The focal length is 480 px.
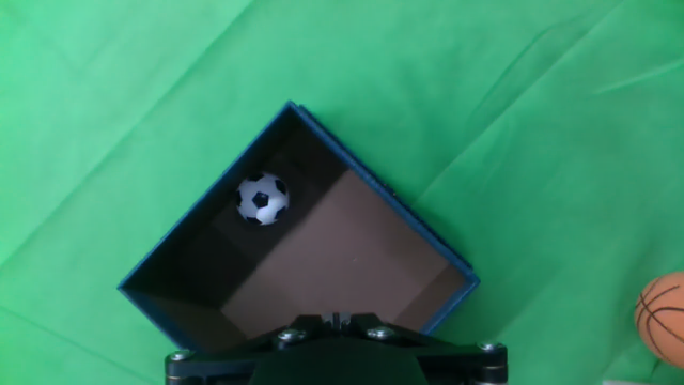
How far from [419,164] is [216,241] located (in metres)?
0.15

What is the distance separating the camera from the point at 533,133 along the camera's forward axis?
334 millimetres

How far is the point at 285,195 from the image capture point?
0.31m

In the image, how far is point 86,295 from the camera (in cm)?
35.2

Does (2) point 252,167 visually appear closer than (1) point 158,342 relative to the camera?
Yes

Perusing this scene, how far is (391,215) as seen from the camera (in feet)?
1.10

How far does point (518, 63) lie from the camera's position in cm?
33.4

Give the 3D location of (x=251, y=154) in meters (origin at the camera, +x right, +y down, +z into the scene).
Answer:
(-0.055, -0.020, 0.283)

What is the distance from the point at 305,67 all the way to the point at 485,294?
20.3 cm

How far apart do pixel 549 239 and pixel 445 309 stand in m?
0.11

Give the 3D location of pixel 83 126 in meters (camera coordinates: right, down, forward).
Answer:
(-0.188, -0.044, 0.349)

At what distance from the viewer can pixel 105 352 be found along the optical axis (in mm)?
352

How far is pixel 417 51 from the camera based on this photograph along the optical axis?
0.34 meters

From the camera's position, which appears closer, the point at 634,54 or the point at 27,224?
the point at 634,54

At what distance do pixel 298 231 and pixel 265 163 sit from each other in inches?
2.09

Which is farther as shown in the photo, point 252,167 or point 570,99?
point 570,99

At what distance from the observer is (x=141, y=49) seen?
0.35 meters

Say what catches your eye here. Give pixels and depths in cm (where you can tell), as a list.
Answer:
- tiny soccer ball [262, 200]: 30.3 cm
- orange ball [666, 313]: 29.2 cm
- gift box [192, 241]
